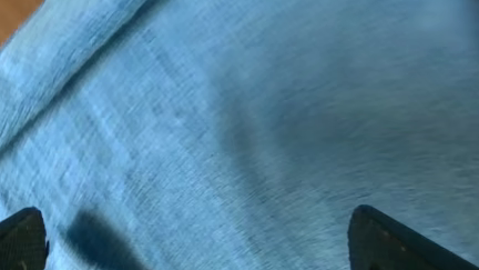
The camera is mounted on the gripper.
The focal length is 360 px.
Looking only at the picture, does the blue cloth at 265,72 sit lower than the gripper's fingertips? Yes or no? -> no
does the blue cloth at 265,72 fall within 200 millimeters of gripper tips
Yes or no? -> yes
